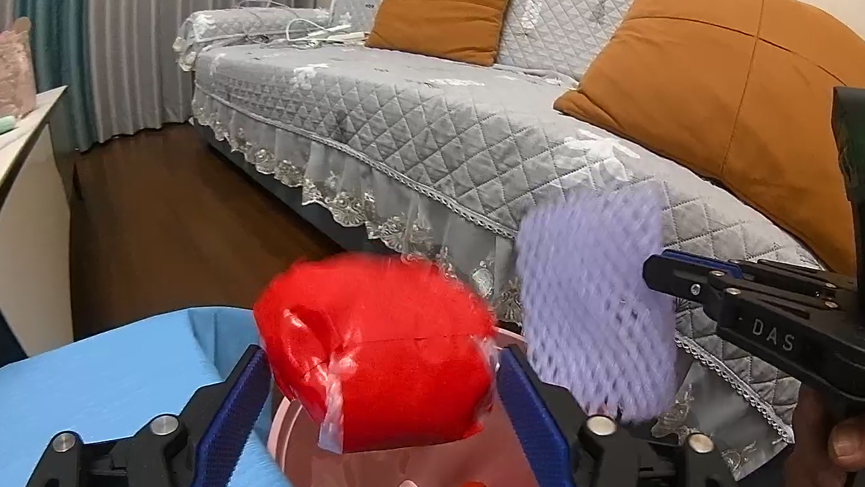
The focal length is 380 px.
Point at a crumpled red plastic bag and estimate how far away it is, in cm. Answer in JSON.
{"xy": [396, 391], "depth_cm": 9.7}
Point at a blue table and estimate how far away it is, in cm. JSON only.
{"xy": [76, 404], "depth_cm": 16.3}
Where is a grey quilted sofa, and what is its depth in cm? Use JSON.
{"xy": [446, 145], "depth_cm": 49.1}
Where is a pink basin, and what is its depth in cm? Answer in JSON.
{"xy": [291, 441], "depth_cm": 22.9}
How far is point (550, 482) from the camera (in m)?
0.067
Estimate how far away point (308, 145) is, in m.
0.745
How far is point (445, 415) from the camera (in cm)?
10.1
